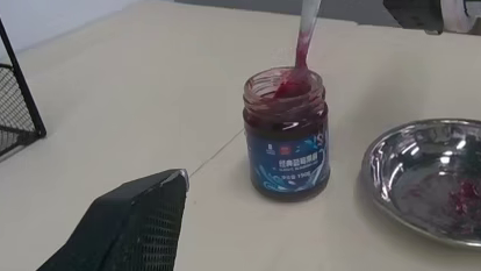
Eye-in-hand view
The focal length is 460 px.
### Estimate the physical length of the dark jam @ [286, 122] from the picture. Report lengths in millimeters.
Approx. 90 mm.

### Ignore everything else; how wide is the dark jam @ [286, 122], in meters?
Approx. 0.052 m.

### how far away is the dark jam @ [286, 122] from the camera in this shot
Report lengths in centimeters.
Approx. 28.6 cm.

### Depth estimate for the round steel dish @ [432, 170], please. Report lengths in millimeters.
Approx. 339 mm.

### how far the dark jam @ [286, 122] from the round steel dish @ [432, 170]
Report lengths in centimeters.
Approx. 12.2 cm.

